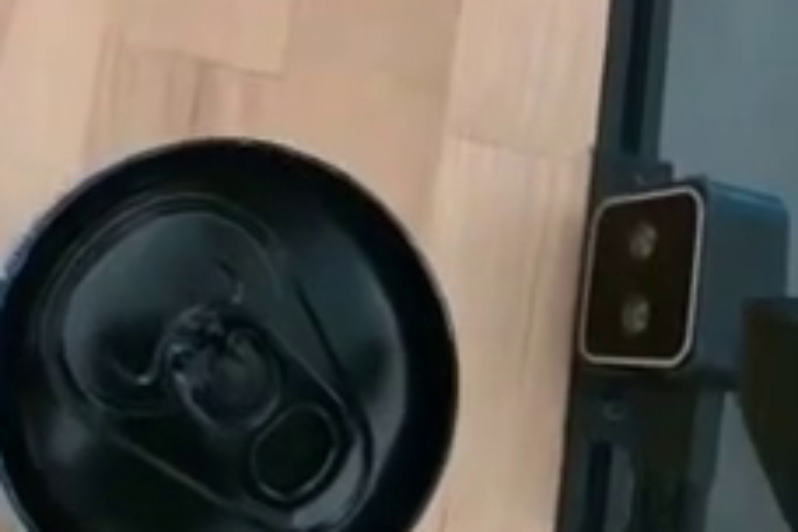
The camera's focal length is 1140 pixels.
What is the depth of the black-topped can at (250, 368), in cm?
12.8
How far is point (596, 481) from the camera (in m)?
0.30
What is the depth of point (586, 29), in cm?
32.3
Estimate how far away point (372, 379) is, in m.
0.13
